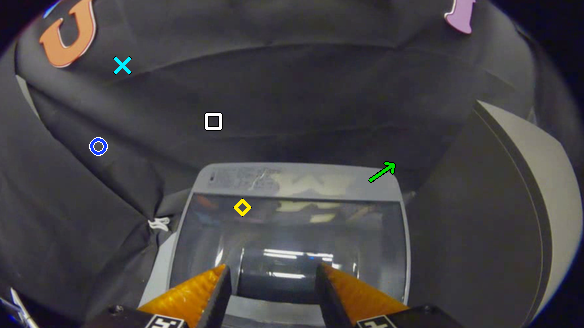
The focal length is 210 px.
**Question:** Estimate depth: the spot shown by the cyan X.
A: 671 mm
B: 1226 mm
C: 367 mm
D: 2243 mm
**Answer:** C

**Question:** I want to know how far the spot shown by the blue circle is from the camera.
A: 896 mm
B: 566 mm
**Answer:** B

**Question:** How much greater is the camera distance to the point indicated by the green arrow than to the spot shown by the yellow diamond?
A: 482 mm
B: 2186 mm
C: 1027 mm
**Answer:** A

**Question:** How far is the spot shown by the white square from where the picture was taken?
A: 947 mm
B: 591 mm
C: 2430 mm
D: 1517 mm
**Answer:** B

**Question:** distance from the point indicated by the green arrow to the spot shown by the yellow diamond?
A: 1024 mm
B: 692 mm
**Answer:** B

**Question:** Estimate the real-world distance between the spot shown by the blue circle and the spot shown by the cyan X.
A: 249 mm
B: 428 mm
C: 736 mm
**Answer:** B

